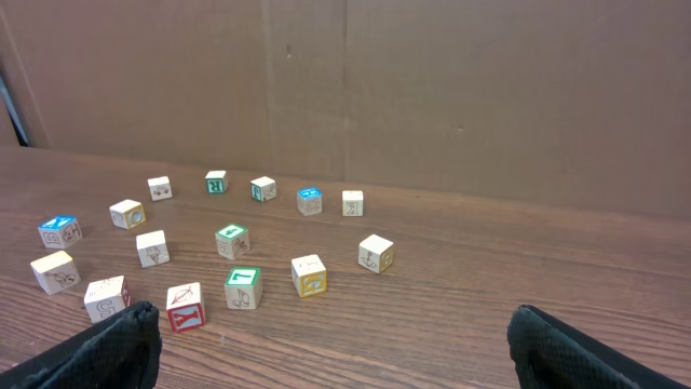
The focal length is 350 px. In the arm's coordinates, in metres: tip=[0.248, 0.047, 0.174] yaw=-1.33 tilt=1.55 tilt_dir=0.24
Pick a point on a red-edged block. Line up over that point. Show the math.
Red-edged block: at (186, 314)
Where the gripper would land: below the image
Offset right in the image ~ -0.143 m
Offset up in the image ~ 0.169 m
Image right, in the arm's axes = (cos(yaw), sin(yaw)) = (cos(-1.33), sin(-1.33)) = (0.238, -0.971)
Image up, in the arm's axes = (-sin(yaw), cos(yaw)) = (0.971, 0.238)
Move = offset right * image right + offset up * image up = -0.143 * (0.238, -0.971) + 0.169 * (0.971, 0.238) = (0.130, 0.179) m
Target = tip + move = (0.248, 0.047) + (0.130, 0.179) = (0.378, 0.226) m
Distance to move = sqrt(0.130**2 + 0.179**2) = 0.221 m
Lined up before the move (within 0.02 m)? 0.221 >= 0.02, so no
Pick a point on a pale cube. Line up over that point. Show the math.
Pale cube: at (152, 247)
Where the gripper would land: below the image
Offset right in the image ~ -0.223 m
Offset up in the image ~ 0.268 m
Image right, in the arm's axes = (cos(yaw), sin(yaw)) = (cos(-1.33), sin(-1.33)) = (0.238, -0.971)
Image up, in the arm's axes = (-sin(yaw), cos(yaw)) = (0.971, 0.238)
Move = offset right * image right + offset up * image up = -0.223 * (0.238, -0.971) + 0.268 * (0.971, 0.238) = (0.207, 0.280) m
Target = tip + move = (0.248, 0.047) + (0.207, 0.280) = (0.455, 0.327) m
Distance to move = sqrt(0.207**2 + 0.280**2) = 0.348 m
Lined up before the move (within 0.02 m)? 0.348 >= 0.02, so no
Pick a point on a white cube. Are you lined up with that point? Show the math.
White cube: at (106, 297)
Where the gripper would land: below the image
Offset right in the image ~ -0.222 m
Offset up in the image ~ 0.180 m
Image right, in the arm's axes = (cos(yaw), sin(yaw)) = (cos(-1.33), sin(-1.33)) = (0.238, -0.971)
Image up, in the arm's axes = (-sin(yaw), cos(yaw)) = (0.971, 0.238)
Move = offset right * image right + offset up * image up = -0.222 * (0.238, -0.971) + 0.180 * (0.971, 0.238) = (0.122, 0.258) m
Target = tip + move = (0.248, 0.047) + (0.122, 0.258) = (0.370, 0.305) m
Distance to move = sqrt(0.122**2 + 0.258**2) = 0.285 m
Lined up (within 0.02 m)? 0.285 >= 0.02, so no
